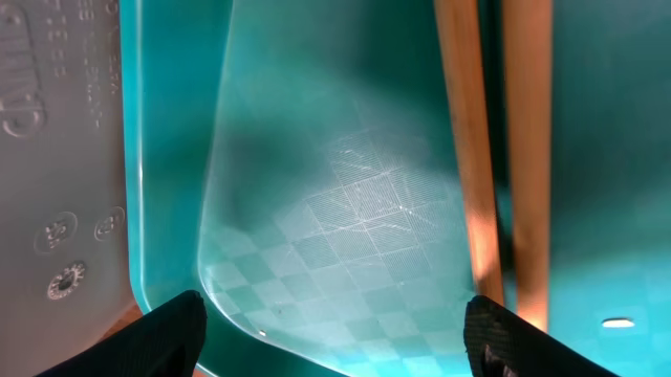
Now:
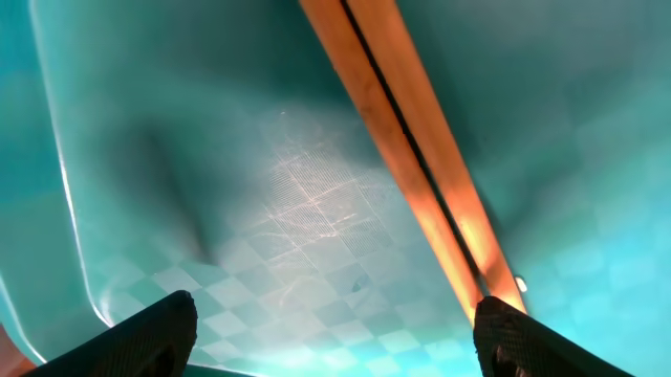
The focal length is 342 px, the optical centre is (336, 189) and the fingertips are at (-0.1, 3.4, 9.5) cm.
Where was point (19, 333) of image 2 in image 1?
[140, 283]
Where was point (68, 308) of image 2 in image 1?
[181, 270]
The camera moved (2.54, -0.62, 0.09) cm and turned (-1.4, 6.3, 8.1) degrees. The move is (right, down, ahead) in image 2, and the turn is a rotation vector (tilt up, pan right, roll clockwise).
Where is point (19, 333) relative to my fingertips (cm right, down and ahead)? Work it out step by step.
Same point in image 1: (140, 283)
Lens distortion: small
Without the rotation = (140, 283) rotated by (1.4, -6.3, -8.1) degrees = (105, 311)
Disparity in x = 105 − 19 = 86 px
Pixels from centre = 105 − 336 = -231 px
Depth = (focal length × move right − pixels from centre × move ahead) / disparity = (342 × 2.54 − (-231) × 0.09) / 86 = (868.68 − (-20.79)) / 86 = 889.47 / 86 = 10.3 cm
Right of the camera ≈ -9.7 cm
Down from the camera ≈ 4.4 cm
From the fingertips = (right, down, depth) − fingertips = (-9.7, 4.4, 10.3) − (-0.1, 3.4, 9.5) = (-9.6, 1.0, 0.8) cm
Between the fingers? no
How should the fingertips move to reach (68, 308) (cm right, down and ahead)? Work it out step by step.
Same point in image 1: (181, 270)
Lens distortion: small
Without the rotation = (181, 270) rotated by (1.4, -6.3, -8.1) degrees = (148, 290)
Disparity in x = 148 − 68 = 80 px
Pixels from centre = 148 − 336 = -188 px
Depth = (focal length × move right − pixels from centre × move ahead) / disparity = (342 × 2.54 − (-188) × 0.09) / 80 = (868.68 − (-16.92)) / 80 = 885.6 / 80 = 11.1 cm
Right of the camera = (x − centre x) × depth / focal length = (68 − 336) × 11.1 / 342 = -8.7 cm
Down from the camera = (y − centre y) × depth / focal length = (308 − 189) × 11.1 / 342 = 3.9 cm
From the fingertips = (right, down, depth) − fingertips = (-8.7, 3.9, 11.1) − (-0.1, 3.4, 9.5) = (-8.6, 0.5, 1.6) cm
Between the fingers? no
